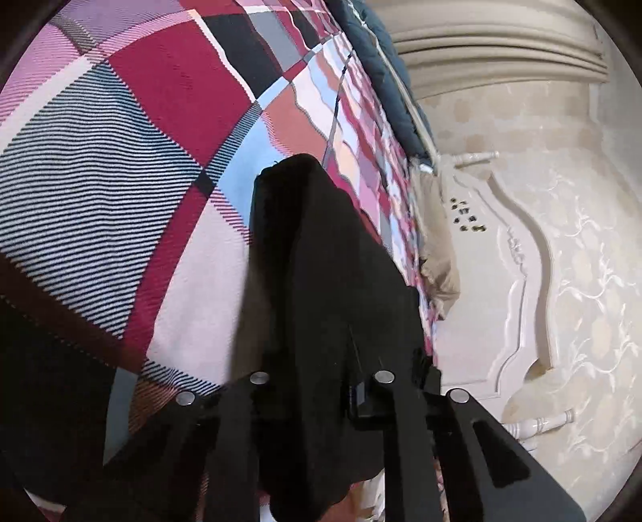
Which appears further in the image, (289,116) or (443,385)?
(443,385)

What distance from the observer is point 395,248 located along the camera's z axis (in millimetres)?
360

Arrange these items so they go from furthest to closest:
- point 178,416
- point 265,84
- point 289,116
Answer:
point 289,116, point 265,84, point 178,416

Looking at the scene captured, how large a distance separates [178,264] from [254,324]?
0.039 metres

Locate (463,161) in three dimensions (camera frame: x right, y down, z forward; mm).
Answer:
(889, -670, 1246)

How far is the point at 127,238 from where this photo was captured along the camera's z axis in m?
0.049

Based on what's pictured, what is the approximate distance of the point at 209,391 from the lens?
6.7 centimetres

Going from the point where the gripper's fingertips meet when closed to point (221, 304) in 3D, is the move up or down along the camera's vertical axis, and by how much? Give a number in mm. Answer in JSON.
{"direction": "up", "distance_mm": 23}

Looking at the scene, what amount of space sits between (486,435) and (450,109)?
1.738m

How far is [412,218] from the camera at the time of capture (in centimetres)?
68.7

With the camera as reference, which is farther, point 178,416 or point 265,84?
point 265,84

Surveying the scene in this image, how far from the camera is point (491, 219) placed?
3.171 ft

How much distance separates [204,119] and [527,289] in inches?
43.59

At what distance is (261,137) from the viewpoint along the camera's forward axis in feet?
0.334

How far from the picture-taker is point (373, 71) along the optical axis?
0.545m

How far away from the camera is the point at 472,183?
1.124 metres

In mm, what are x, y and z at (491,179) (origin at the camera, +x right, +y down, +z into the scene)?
(938, -490, 1056)

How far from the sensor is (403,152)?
0.833m

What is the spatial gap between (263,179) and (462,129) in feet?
5.536

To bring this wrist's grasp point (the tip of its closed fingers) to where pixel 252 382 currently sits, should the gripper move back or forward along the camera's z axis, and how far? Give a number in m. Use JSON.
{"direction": "back", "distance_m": 0.056}

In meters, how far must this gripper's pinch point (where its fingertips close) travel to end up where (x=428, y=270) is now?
0.572

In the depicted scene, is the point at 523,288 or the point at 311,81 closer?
the point at 311,81

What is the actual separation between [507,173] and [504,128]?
1.164ft

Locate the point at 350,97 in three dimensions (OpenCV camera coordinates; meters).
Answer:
(0.043, -0.251, 0.297)

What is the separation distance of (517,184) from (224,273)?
1.542m

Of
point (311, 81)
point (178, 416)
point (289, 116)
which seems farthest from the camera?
point (311, 81)

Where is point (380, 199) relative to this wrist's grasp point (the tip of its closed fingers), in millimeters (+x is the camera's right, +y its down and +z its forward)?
(82, -131, 195)
